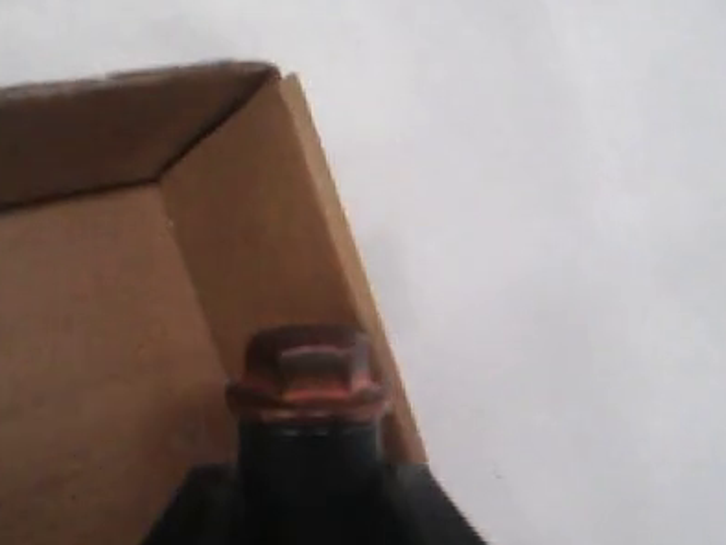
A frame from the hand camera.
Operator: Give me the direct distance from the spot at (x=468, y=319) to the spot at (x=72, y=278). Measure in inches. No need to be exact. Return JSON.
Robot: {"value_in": 4}
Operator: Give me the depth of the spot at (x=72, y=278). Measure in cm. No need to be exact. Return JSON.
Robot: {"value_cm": 17}
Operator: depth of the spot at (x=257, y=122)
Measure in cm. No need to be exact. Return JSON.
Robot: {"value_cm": 15}
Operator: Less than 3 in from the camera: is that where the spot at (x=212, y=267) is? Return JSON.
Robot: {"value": false}
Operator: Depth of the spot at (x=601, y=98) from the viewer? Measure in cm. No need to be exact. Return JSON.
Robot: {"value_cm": 26}
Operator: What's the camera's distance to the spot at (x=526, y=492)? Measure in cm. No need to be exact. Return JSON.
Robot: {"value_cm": 22}
